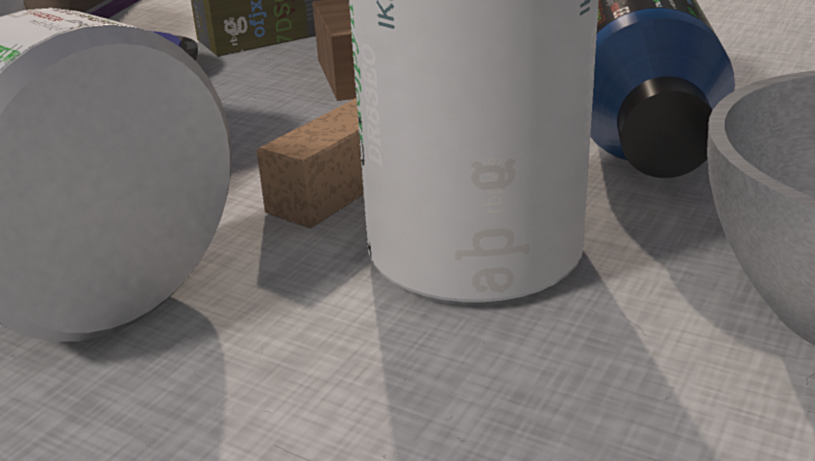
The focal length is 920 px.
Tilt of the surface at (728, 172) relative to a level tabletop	86°
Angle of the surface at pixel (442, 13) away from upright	0°
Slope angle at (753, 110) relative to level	84°
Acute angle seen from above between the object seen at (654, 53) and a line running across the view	84°
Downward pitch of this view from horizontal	30°
